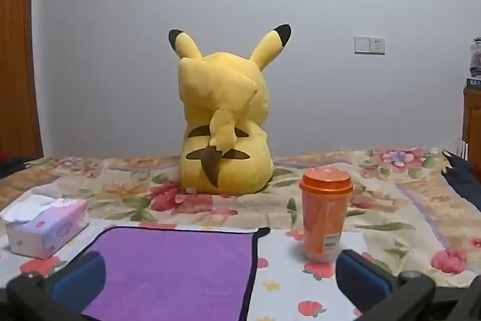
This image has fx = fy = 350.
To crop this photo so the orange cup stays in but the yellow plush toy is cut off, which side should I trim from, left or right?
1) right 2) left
2) left
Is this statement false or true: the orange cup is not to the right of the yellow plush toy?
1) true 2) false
2) false
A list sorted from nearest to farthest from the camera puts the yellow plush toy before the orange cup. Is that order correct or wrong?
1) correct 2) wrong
2) wrong
